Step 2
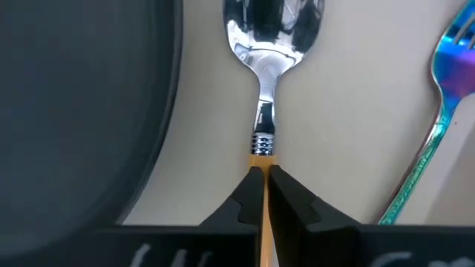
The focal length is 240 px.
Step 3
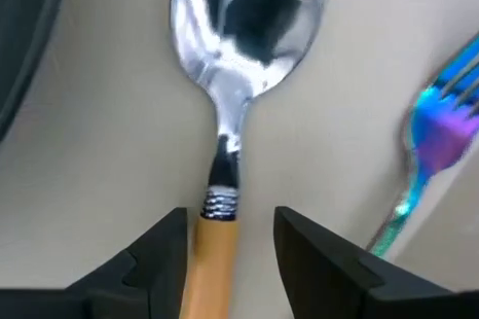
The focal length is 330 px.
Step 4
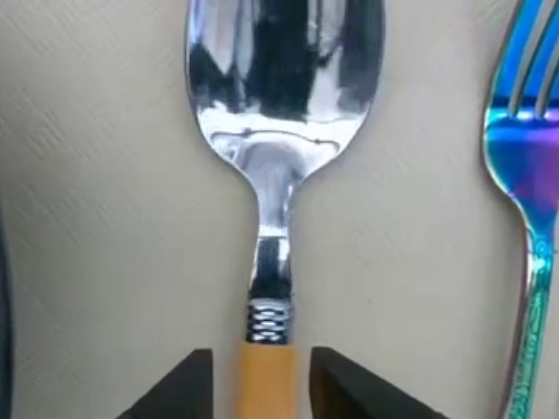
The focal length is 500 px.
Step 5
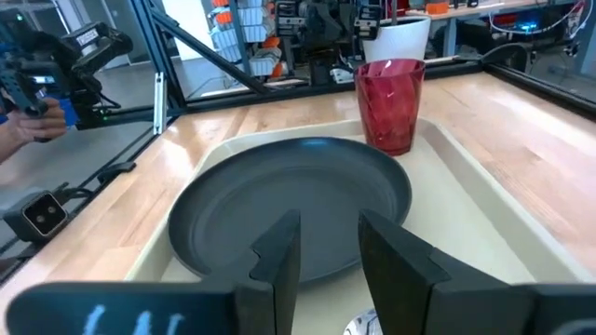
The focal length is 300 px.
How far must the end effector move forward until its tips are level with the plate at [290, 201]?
approx. 0.214 meters
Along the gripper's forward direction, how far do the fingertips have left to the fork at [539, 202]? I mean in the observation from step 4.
approx. 0.019 meters
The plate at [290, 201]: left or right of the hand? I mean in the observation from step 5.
left
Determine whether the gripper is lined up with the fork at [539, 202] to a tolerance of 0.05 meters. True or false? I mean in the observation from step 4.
false
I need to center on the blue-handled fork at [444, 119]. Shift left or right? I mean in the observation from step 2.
right
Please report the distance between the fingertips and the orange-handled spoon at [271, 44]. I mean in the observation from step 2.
approx. 0.060 meters
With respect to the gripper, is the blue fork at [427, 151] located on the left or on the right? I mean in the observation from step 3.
right
